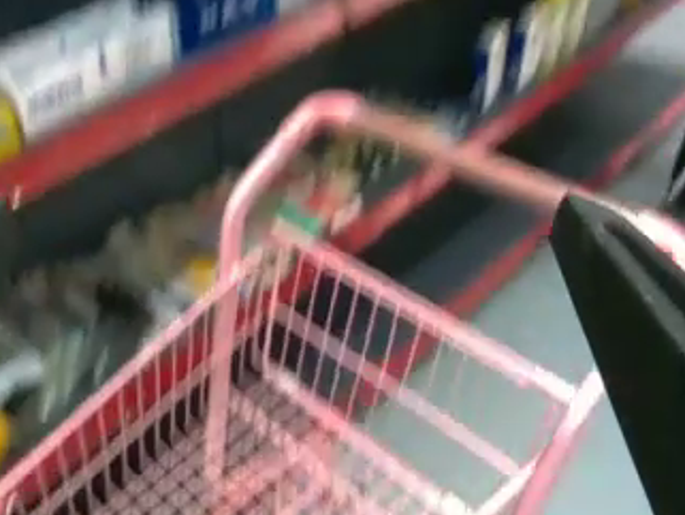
**Could you work out the distance between the surface at (94, 148) and the surface at (370, 169)?
A: 1.47 m
B: 0.74 m**
B

**Tell me the distance from the viewpoint to the surface at (150, 69).
A: 1.29 m
B: 2.11 m
C: 0.79 m**
C

**Estimate the distance between the camera and the surface at (370, 92).
A: 1.57 m
B: 0.99 m**
A

**How far off is the surface at (150, 69) from the surface at (353, 201)?
A: 0.30 m
B: 0.15 m
C: 0.60 m
D: 0.08 m**
C

